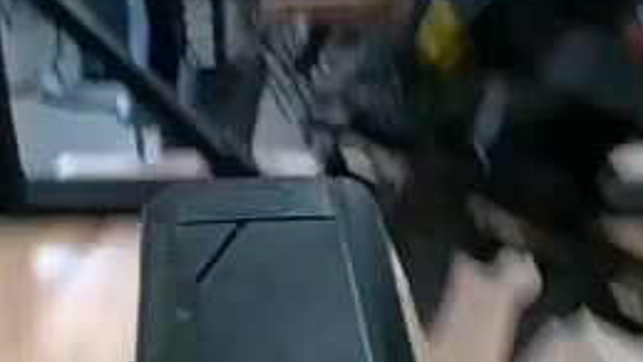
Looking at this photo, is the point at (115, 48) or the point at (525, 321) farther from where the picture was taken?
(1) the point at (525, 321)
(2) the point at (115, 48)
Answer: (2)
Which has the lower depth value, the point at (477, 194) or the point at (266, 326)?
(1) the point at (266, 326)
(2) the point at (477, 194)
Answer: (1)
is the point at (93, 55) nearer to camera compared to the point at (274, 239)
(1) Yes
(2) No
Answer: (2)
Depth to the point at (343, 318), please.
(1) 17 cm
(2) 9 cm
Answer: (2)
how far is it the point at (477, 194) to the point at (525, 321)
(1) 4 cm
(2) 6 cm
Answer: (2)
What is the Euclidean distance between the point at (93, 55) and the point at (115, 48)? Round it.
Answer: 2 cm
